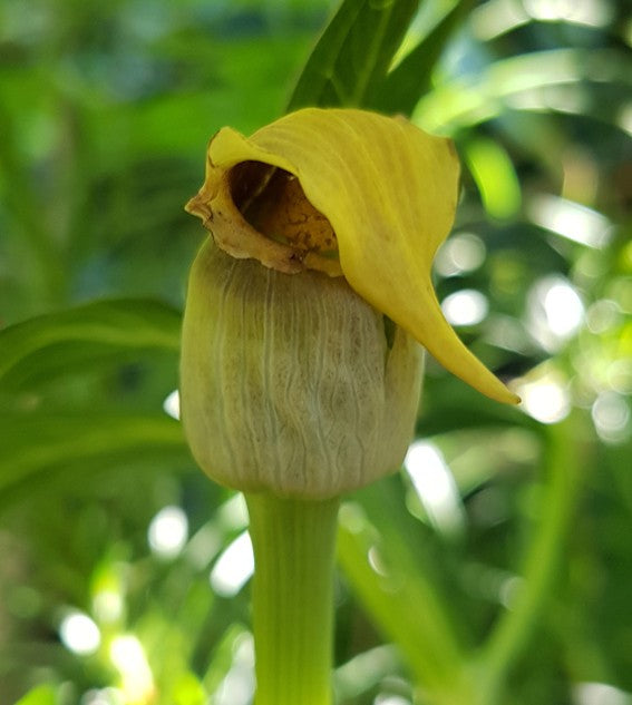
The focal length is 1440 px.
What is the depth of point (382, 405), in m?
0.098
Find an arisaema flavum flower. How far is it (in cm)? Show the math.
Pixel: (319, 302)
Opposite edges: (282, 492), (352, 111)
Size in pixels = sqrt((352 - 282)^2 + (492 - 111)^2) = 387 px
Physical size ≈ 2.6 cm
Depth = focal length * physical size / size in pixels = 1440 * 2.6 / 387 = 9.7 cm
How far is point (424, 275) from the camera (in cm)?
8.7
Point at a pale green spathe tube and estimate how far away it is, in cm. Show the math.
Pixel: (292, 381)
Opposite edges: (190, 290), (397, 468)
Size in pixels = sqrt((397 - 190)^2 + (468 - 290)^2) = 273 px
Physical size ≈ 1.8 cm
Depth = focal length * physical size / size in pixels = 1440 * 1.8 / 273 = 9.5 cm
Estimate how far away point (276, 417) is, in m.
0.096
